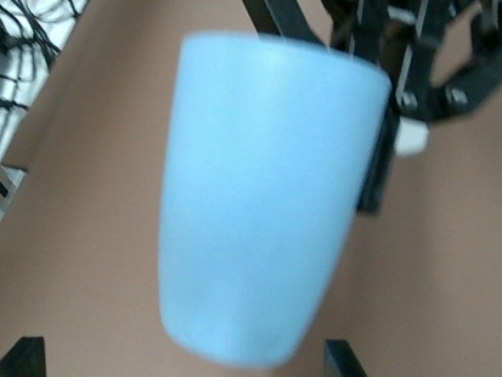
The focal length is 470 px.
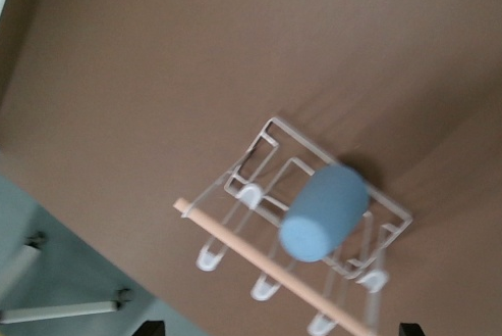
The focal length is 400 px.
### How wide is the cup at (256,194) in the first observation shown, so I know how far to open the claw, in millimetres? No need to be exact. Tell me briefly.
About 74 mm.

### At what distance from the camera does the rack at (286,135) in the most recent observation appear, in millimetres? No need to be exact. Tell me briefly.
I'd say 519 mm.

